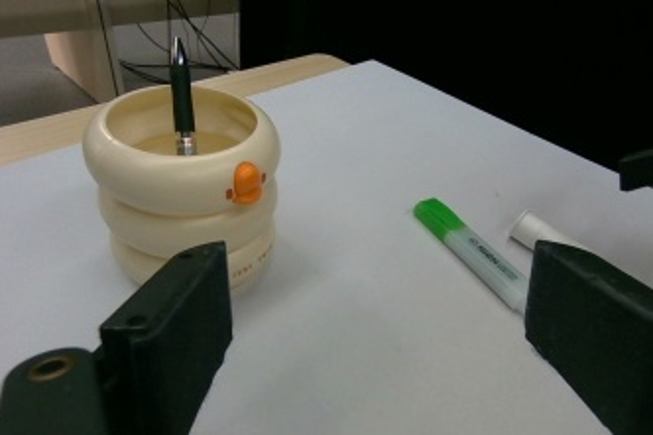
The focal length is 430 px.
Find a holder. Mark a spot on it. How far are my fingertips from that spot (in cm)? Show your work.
Where the fingertips would meet: at (382, 264), depth ≈ 11.4 cm
Holder: at (183, 186), depth ≈ 20.3 cm
Forward = object depth - fingertip depth = 20.3 - 11.4 = 8.9 cm
Right of the fingertips ≈ -8.7 cm
Down from the fingertips ≈ -3.2 cm
Total distance = sqrt(forward^2 + right^2 + down^2) = sqrt(8.9^2 + (-8.7)^2 + (-3.2)^2) = 12.9 cm
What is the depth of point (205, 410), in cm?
21.5
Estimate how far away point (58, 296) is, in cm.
25.0
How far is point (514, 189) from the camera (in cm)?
41.4
